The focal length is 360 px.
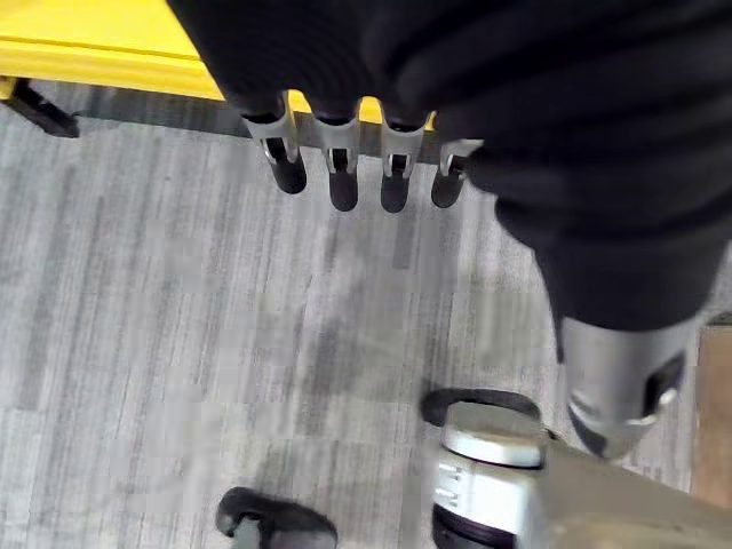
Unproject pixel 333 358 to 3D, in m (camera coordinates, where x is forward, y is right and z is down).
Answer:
(0.615, -0.069, 0.111)

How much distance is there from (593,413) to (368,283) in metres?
0.554

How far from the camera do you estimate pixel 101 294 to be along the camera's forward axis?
1.984 feet

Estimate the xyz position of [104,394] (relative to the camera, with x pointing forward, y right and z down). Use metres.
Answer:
(0.589, -0.443, 0.164)

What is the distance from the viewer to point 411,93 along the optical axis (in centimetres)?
6.3

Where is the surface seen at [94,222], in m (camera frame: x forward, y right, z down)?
(0.620, -0.484, -0.125)

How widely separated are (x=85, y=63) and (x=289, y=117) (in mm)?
471

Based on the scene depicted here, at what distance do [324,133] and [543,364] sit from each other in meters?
0.611

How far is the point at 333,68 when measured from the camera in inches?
2.68

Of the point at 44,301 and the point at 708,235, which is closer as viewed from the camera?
the point at 708,235

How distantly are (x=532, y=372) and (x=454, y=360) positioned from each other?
0.136m

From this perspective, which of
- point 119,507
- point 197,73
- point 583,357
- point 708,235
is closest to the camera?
point 708,235

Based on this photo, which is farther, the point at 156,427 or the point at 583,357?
the point at 156,427

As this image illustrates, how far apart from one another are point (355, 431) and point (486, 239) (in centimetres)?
41.1

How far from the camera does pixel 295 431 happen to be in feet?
1.965

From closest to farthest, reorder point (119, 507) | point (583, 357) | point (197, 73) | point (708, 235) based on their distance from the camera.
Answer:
point (708, 235) → point (583, 357) → point (197, 73) → point (119, 507)

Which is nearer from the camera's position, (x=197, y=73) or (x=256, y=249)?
(x=197, y=73)

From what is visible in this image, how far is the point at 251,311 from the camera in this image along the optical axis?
2.029 ft

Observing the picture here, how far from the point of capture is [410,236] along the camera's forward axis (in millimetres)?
647

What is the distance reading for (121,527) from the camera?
0.569 metres

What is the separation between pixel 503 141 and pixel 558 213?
16 mm

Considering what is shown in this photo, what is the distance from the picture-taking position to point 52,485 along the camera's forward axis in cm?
56.9

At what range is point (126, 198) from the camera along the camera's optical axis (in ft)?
2.062
